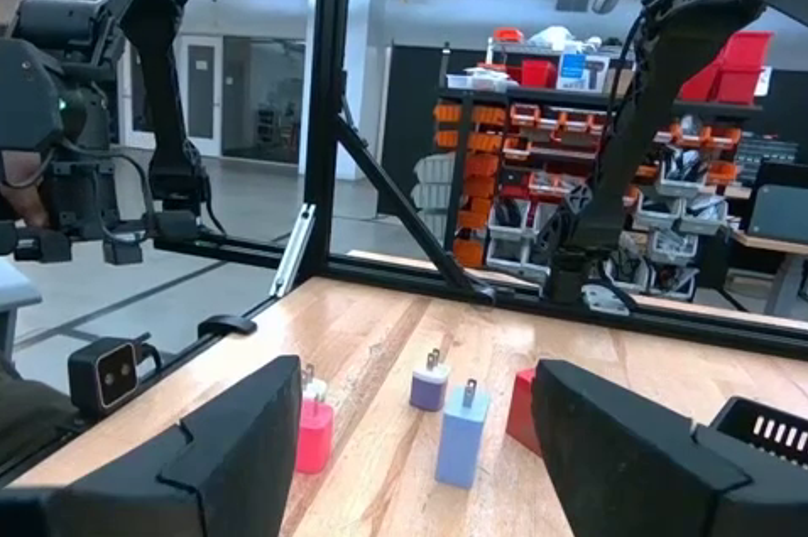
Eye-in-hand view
Q: How much distance lies between the pale blue block at (465, 417) and the red charger block at (318, 416), point to point, in millimeters? No need to be exact.
A: About 103 mm.
Q: please estimate depth for the red charger block at (318, 416)
(Unit: millimeters) No need to be exact.
A: About 390 mm.
Q: How far should the jaws open to grab the pale blue block at (465, 417), in millimeters? No need to be exact.
A: About 27 mm.
Q: Checking: how far is the pale blue block at (465, 417) from my camera right now, in millimeters? No need to be exact.
A: About 374 mm.
